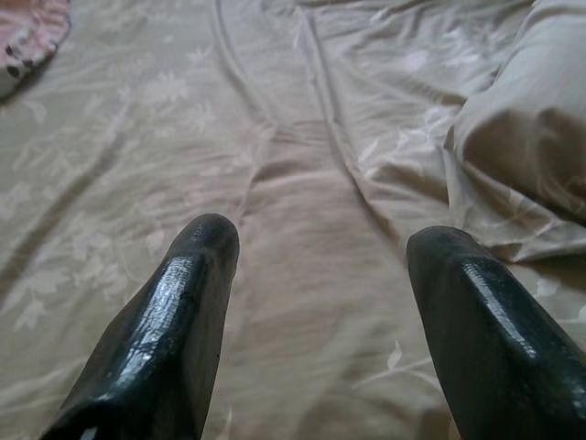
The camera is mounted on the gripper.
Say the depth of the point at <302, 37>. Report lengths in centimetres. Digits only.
61.4
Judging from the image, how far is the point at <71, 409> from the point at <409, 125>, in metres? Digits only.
0.451
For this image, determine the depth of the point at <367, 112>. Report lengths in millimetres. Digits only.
474
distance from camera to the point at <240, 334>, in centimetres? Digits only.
31.5
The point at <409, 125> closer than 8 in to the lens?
no
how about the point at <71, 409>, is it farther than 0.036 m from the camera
yes
